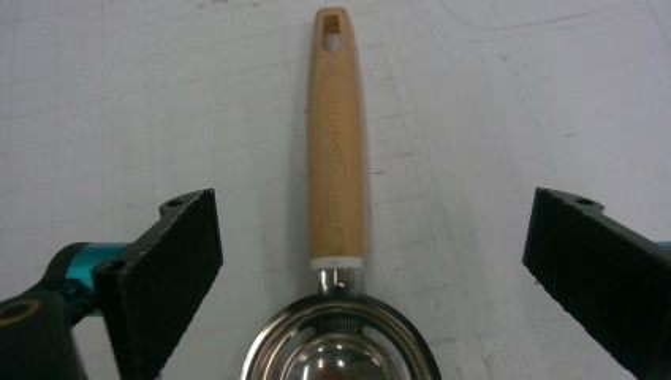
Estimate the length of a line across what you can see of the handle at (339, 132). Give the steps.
True size ≈ 2.2 cm
Edge pixels: (307, 132), (361, 132)
Size in pixels = 361 - 307 = 54 px
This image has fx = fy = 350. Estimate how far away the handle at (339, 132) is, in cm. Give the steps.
Distance = focal length · true size / size in pixels = 350 · 2.2 / 54 = 14.3 cm
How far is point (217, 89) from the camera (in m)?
0.167
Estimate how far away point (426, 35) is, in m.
0.168
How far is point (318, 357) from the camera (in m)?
0.128
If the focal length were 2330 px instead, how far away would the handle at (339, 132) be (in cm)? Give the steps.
Distance = focal length · true size / size in pixels = 2330 · 2.2 / 54 = 94.9 cm
